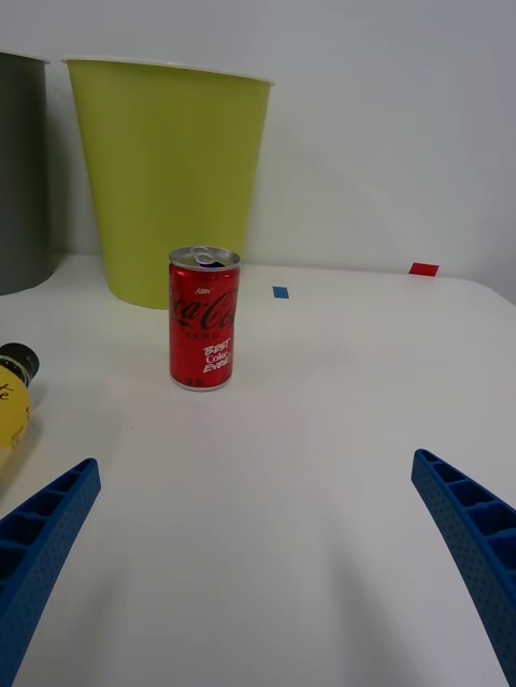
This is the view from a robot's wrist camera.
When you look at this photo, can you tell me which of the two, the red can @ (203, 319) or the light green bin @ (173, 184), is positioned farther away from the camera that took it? The light green bin
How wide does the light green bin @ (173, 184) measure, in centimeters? Approximately 16.9 centimeters
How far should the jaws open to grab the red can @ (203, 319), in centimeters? Approximately 4.9 centimeters
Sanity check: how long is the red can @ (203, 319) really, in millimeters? Approximately 112 millimeters
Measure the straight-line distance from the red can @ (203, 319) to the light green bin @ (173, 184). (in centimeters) Approximately 16.4 centimeters
